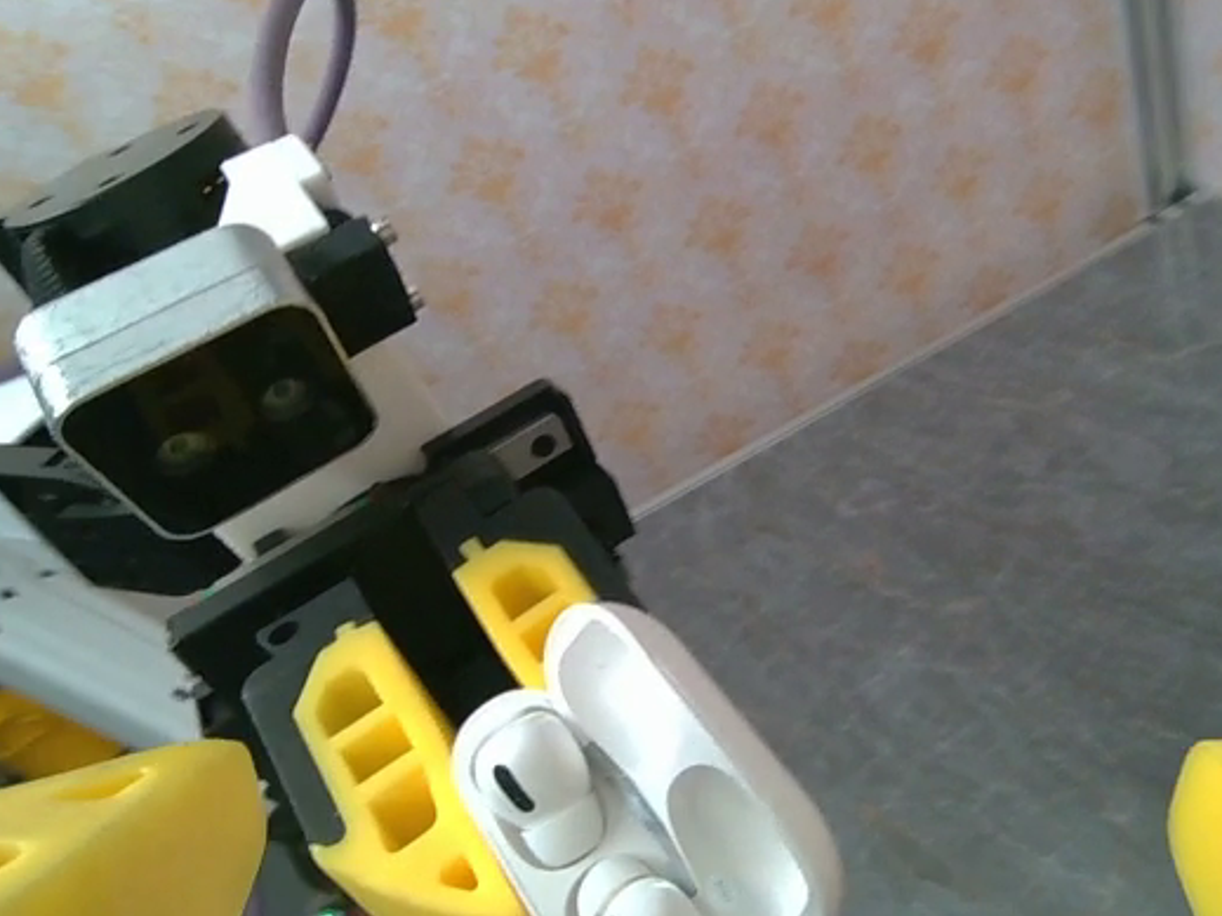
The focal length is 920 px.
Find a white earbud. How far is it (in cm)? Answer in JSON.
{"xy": [533, 780], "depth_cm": 13.3}
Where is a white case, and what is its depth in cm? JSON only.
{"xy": [754, 855], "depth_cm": 12.6}
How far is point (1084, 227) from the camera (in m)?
0.867
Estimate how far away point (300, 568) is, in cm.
18.6
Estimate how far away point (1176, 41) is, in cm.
76.9
